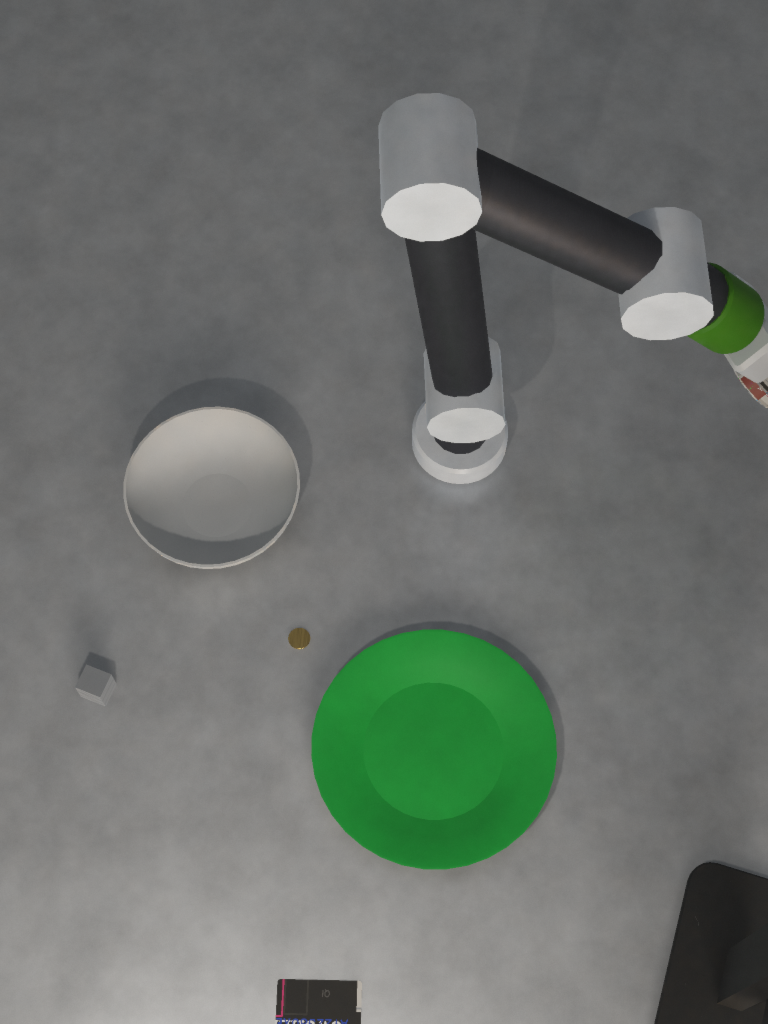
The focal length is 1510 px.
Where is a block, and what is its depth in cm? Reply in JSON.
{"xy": [95, 685], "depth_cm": 162.8}
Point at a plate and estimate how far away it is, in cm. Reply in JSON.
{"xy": [434, 749], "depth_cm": 163.0}
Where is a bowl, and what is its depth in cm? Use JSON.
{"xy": [211, 487], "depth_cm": 175.6}
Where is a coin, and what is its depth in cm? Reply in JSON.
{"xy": [299, 638], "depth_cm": 168.4}
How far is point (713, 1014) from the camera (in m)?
1.51
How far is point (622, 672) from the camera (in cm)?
166.8
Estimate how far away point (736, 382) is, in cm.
181.4
